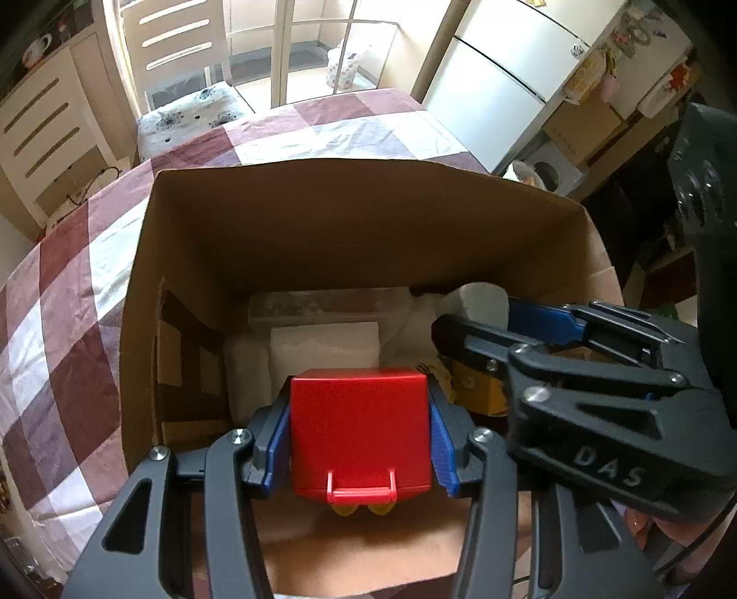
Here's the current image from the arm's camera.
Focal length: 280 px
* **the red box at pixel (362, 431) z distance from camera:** 9 cm.
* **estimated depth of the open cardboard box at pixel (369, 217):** 13 cm.
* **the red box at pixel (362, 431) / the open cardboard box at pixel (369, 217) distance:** 9 cm.
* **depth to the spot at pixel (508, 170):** 114 cm.
